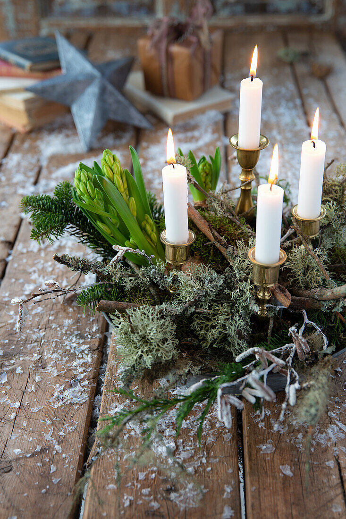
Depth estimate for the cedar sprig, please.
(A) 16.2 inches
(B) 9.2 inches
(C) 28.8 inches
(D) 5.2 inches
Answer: C
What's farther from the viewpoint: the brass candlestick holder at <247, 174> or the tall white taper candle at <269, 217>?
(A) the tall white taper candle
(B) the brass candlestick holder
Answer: B
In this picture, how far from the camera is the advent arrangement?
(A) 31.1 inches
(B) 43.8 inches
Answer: A
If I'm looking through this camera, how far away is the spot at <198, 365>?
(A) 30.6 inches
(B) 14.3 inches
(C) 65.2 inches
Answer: A
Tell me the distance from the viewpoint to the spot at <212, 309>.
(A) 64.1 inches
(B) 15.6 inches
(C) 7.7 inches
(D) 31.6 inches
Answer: D
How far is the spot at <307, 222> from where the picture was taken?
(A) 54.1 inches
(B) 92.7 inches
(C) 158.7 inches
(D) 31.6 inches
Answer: D
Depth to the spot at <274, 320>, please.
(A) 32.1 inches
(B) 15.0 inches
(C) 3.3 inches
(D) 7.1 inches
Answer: A
